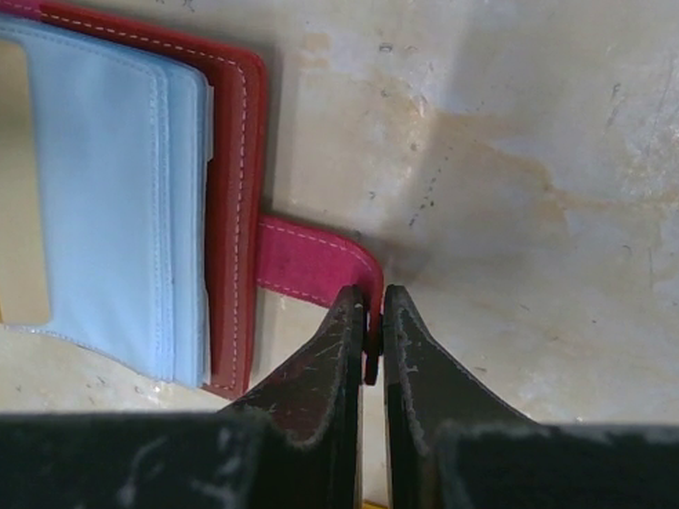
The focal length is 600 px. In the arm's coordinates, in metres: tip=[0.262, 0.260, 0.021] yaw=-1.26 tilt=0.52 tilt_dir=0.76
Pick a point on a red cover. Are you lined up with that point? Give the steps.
Red cover: at (301, 261)
Going straight down, the gripper lands at: (384, 282)
Error right in the picture ≈ -0.020 m
Error up in the picture ≈ 0.005 m
Picture right, in the arm's axes = (cos(yaw), sin(yaw)) = (cos(-1.26), sin(-1.26)) = (0.306, -0.952)
Picture up, in the arm's axes = (-sin(yaw), cos(yaw)) = (0.952, 0.306)
Move = error right × picture right + error up × picture up = -0.020 × (0.306, -0.952) + 0.005 × (0.952, 0.306) = (-0.001, 0.021) m
New position = tip + move = (0.262, 0.260) + (-0.001, 0.021) = (0.261, 0.281) m
Length of the move = √((-0.001)² + 0.021²) = 0.021 m
Lined up (within 0.02 m)? 0.021 ≥ 0.02, so no
